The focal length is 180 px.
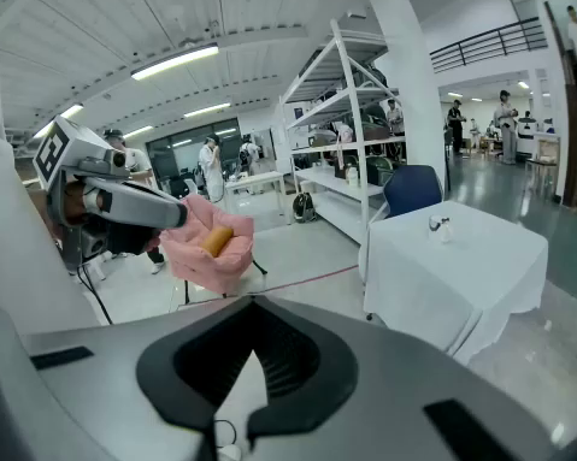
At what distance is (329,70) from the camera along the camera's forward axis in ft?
5.312

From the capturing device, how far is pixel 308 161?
5.730 meters

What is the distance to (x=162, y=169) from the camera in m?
4.314

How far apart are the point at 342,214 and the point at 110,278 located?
3354 millimetres

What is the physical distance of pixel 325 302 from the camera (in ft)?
4.470

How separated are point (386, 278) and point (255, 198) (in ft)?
14.303

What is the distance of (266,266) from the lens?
74.17 inches

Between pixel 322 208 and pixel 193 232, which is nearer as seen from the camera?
pixel 193 232

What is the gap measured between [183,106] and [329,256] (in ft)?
15.627

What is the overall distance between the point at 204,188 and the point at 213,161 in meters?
0.480

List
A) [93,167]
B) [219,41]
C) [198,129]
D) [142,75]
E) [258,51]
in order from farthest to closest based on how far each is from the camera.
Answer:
[198,129]
[258,51]
[219,41]
[142,75]
[93,167]

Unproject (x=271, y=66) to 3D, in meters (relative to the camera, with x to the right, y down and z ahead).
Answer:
(-0.236, -3.454, 2.974)

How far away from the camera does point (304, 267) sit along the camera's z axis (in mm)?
1801

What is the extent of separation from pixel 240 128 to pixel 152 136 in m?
2.645

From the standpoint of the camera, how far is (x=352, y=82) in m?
1.078

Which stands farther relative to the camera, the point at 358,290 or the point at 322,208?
the point at 322,208

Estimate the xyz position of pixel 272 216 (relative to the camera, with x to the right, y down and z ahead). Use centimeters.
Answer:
(-28.4, -26.3, 331.7)

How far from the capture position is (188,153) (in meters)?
4.372

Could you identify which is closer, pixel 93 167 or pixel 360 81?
pixel 93 167

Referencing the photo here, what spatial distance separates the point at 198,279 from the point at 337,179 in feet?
5.995

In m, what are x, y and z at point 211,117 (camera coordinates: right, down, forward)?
(-2.093, -3.172, 4.207)

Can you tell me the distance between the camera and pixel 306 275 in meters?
1.689

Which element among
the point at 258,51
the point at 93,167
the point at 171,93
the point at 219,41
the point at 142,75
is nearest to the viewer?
the point at 93,167
